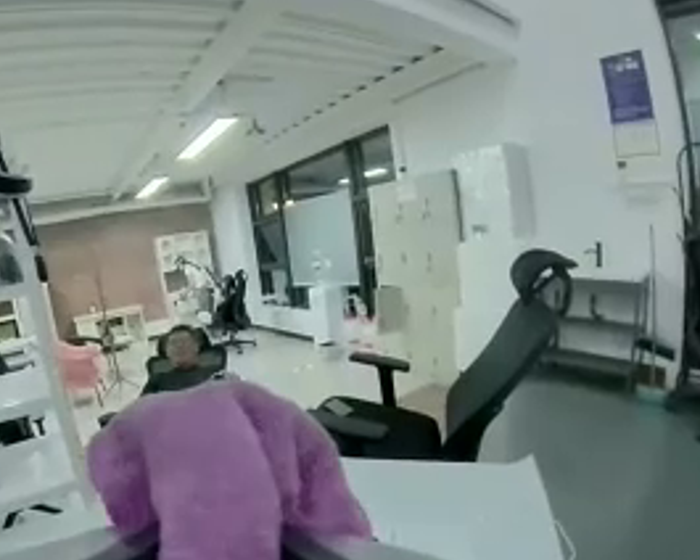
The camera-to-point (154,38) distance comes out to 7.2 feet.
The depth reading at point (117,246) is 16.1 feet.
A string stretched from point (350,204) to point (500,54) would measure 8.2 feet.
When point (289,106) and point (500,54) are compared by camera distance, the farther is point (289,106).
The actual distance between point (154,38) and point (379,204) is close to 7.5 feet.
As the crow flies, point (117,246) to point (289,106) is 9.8 feet.
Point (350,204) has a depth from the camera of 16.3 feet.
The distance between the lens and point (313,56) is 10.2 feet.
